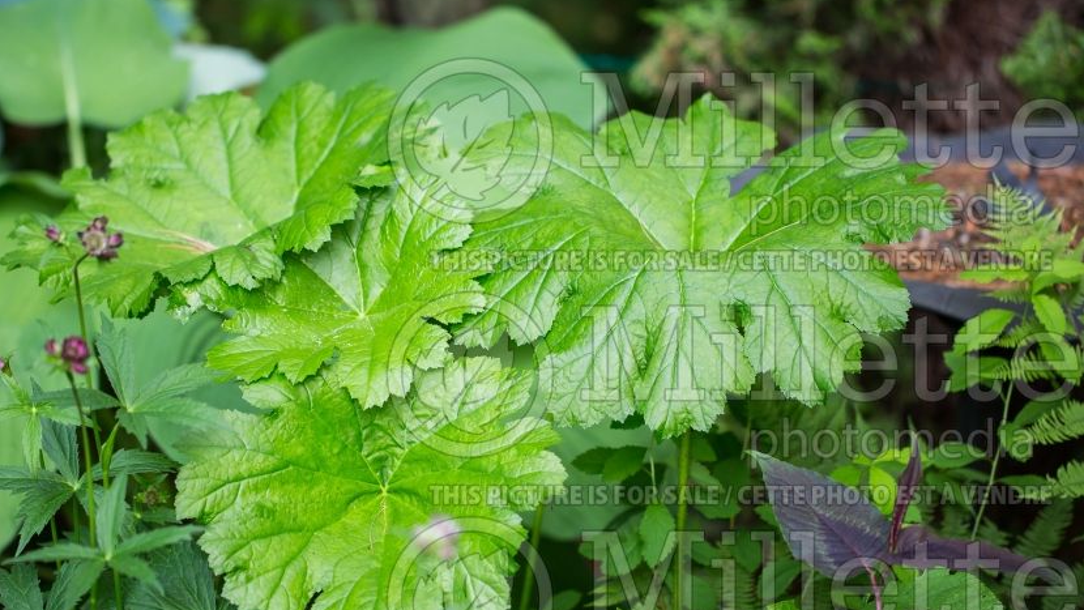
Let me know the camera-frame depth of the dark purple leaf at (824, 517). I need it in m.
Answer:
0.906 metres.
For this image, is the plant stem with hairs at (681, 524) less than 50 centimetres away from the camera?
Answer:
Nope.
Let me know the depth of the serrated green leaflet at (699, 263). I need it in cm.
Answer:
99.7 centimetres.
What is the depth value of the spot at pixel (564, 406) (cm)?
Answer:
95.0 centimetres.
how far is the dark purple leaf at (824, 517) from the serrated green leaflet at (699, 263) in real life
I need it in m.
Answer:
0.193 metres.
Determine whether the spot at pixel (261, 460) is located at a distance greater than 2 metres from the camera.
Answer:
Nope.
